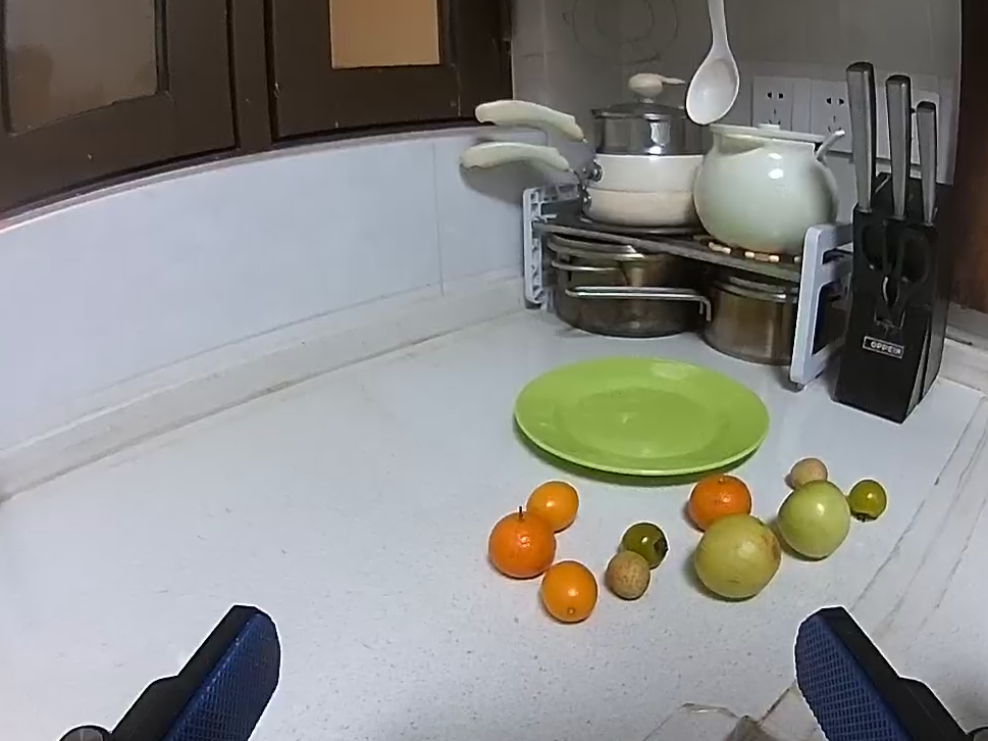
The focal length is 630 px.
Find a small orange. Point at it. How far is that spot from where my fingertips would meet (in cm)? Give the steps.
Where the fingertips would meet: pixel (536, 596), depth ~ 13.1 cm
Small orange: pixel (570, 585), depth ~ 33.8 cm
Forward = object depth - fingertip depth = 33.8 - 13.1 = 20.7 cm
Right of the fingertips ~ 1.8 cm
Down from the fingertips ~ 4.9 cm
Total distance = sqrt(forward**2 + right**2 + down**2) = sqrt(20.7**2 + 1.8**2 + 4.9**2) = 21.3 cm
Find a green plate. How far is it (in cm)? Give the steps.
Position in the image: (609, 414)
Edges: (515, 409), (768, 425)
Span in pixels = sqrt((768 - 515)**2 + (425 - 409)**2) = 254 px
Physical span ~ 22.0 cm
Distance = focal length * physical span / span in pixels = 630 * 22.0 / 254 = 54.6 cm
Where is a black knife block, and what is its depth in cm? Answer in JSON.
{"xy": [898, 272], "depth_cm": 48.3}
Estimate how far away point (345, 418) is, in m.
0.578
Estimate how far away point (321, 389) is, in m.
0.637
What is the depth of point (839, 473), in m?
0.472
